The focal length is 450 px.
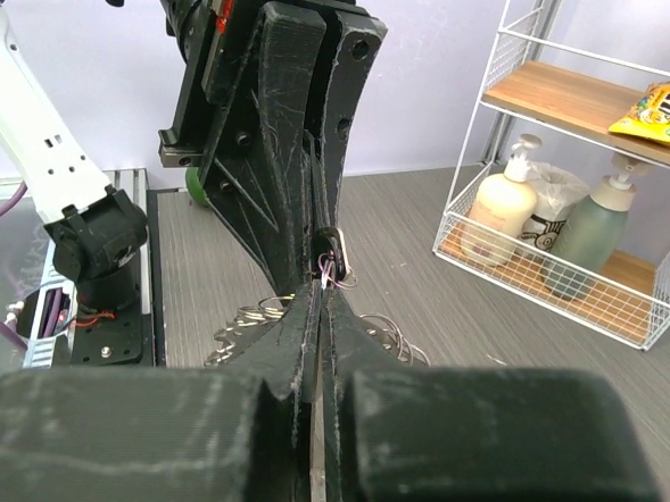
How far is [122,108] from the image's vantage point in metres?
0.691

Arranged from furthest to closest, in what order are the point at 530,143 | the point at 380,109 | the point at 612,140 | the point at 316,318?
the point at 380,109, the point at 530,143, the point at 612,140, the point at 316,318

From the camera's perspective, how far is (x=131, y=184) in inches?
28.75

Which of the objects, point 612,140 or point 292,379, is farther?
point 612,140

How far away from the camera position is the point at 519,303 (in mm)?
610

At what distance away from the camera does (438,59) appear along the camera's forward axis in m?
0.803

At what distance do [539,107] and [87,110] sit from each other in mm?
644

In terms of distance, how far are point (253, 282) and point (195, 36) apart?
1.429 ft

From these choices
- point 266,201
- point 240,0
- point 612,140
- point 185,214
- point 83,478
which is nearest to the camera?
point 83,478

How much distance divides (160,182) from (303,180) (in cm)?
68.2

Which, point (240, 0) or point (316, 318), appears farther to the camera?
point (240, 0)

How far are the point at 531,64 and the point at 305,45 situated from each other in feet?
1.789

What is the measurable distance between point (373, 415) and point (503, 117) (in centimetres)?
99.8

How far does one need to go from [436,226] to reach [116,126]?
54.2 centimetres

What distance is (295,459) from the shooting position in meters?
0.061

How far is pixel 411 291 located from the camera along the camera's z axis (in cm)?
60.6

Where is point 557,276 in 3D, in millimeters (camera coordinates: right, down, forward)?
(298, 34, 597)

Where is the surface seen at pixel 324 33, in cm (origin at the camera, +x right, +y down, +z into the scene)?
(-0.4, -8.4, 17.0)

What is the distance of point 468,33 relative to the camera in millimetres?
788

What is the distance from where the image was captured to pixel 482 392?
3.4 centimetres

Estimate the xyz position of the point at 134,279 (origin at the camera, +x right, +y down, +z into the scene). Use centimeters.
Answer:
(-24.0, 3.5, 52.9)

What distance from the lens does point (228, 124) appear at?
0.187m
